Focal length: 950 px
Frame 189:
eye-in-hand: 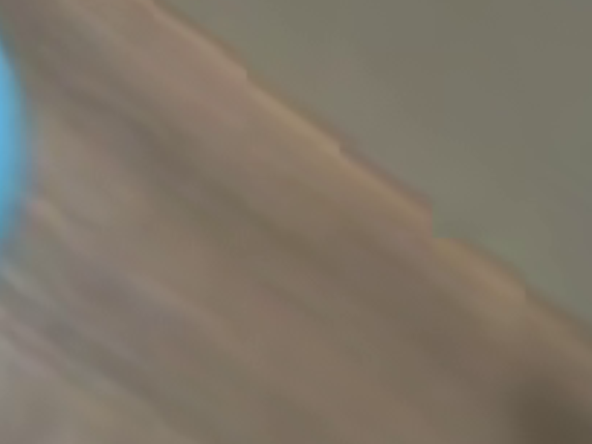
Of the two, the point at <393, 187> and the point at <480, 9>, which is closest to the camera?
the point at <480, 9>

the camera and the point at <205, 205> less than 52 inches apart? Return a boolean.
true

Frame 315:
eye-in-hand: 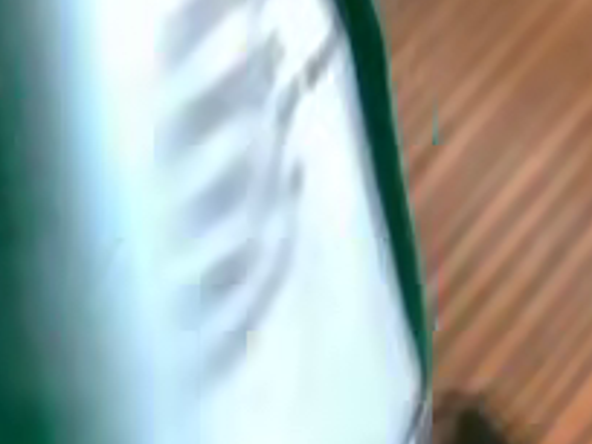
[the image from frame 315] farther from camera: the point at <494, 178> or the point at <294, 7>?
the point at <494, 178>

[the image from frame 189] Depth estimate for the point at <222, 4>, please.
25.1 inches

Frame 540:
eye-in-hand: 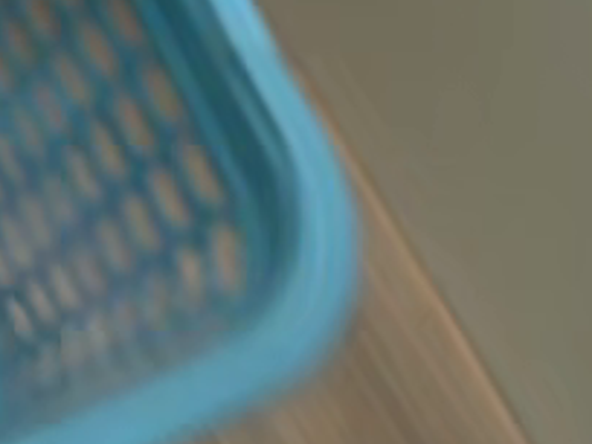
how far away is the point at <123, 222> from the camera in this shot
15.4 inches

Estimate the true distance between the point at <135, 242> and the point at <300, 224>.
3.8 inches

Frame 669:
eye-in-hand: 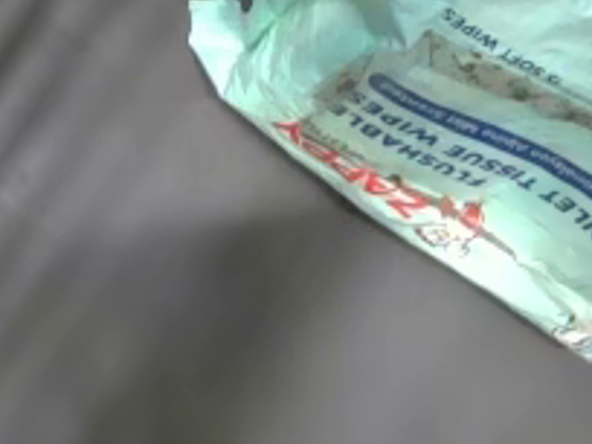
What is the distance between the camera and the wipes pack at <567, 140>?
6.1 inches

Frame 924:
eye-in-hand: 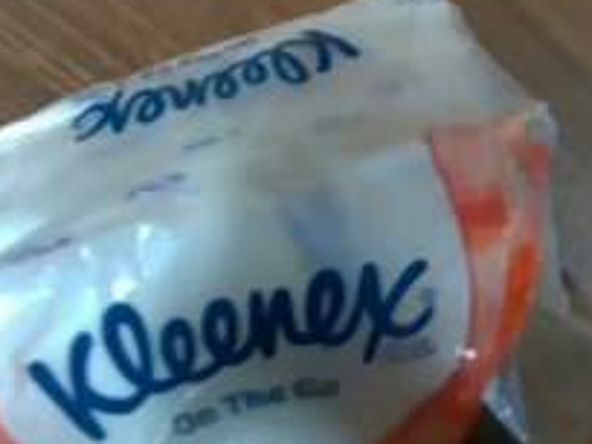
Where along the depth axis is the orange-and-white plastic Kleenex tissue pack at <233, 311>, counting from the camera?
2.6 inches

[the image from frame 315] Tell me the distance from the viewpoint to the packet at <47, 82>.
5.9 inches

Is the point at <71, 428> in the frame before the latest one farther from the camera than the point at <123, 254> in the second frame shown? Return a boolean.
true

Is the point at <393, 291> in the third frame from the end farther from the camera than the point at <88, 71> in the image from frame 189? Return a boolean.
true

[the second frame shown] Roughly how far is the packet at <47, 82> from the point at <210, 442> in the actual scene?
2.9 inches

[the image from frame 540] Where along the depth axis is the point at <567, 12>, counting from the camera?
23.3 inches

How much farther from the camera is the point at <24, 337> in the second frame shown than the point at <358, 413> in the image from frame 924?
3.4 inches

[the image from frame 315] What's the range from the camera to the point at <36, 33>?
5.8 inches

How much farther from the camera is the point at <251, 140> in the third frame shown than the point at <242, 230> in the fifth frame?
10.5 inches

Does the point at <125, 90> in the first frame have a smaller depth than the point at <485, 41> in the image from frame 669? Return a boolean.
false

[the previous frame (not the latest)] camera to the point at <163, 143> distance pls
7.6 inches

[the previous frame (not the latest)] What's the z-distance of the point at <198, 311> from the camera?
8.1 inches

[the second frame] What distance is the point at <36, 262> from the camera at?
6.2 inches

